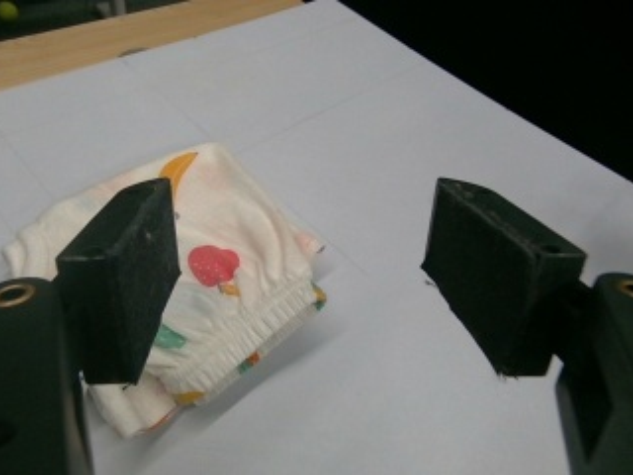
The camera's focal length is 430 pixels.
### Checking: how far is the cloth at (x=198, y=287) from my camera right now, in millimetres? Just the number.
217

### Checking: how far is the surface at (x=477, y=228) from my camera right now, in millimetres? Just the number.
92

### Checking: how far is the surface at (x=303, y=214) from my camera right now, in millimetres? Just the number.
293

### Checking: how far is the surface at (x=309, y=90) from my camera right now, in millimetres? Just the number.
387

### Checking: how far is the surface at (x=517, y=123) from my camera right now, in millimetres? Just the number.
433

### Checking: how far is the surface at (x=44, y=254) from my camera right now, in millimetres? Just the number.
210

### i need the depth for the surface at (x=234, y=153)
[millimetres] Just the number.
314

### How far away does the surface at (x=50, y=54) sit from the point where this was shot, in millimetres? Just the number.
355

